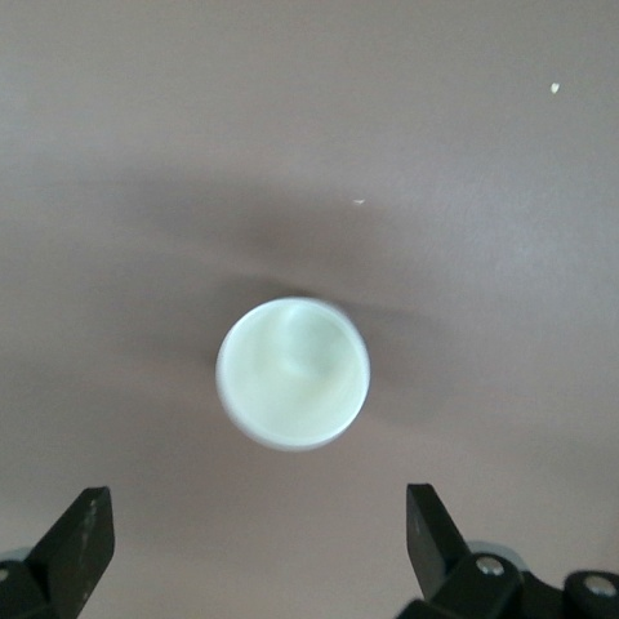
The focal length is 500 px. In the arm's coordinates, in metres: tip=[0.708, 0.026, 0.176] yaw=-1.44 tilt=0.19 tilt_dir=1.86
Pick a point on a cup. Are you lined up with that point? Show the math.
Cup: at (292, 370)
Where the gripper would land: (321, 363)
Gap right in the picture ≈ -0.019 m
Gap up in the picture ≈ -0.005 m
Picture right, in the arm's axes = (cos(yaw), sin(yaw)) = (cos(-1.44), sin(-1.44)) = (0.130, -0.991)
Picture up, in the arm's axes = (-sin(yaw), cos(yaw)) = (0.991, 0.130)
Move = gap right · picture right + gap up · picture up = -0.019 · (0.130, -0.991) + (-0.005) · (0.991, 0.130) = (-0.007, 0.018) m
Target = tip + move = (0.708, 0.026) + (-0.007, 0.018) = (0.701, 0.044) m
Length of the move = √((-0.007)² + 0.018²) = 0.019 m
Lined up (within 0.02 m)? 0.019 < 0.02, so yes
